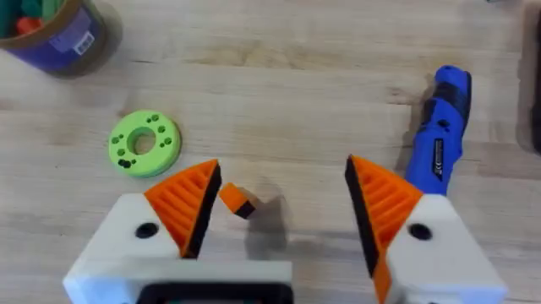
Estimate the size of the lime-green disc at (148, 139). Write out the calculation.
True span ≈ 8.5 cm
Edges: (123, 171), (166, 117)
Apparent span = √((166 - 123)² + (171 - 117)²) = 69 px
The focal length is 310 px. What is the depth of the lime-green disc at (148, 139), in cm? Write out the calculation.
Distance from the camera = focal length × true span / apparent span = 310 × 8.5 / 69 = 38.2 cm
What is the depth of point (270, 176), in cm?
39.8
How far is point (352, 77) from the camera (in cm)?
43.5
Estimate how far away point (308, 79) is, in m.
0.44
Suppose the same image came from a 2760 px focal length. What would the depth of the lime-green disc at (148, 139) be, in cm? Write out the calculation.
Distance from the camera = focal length × true span / apparent span = 2760 × 8.5 / 69 = 340.0 cm
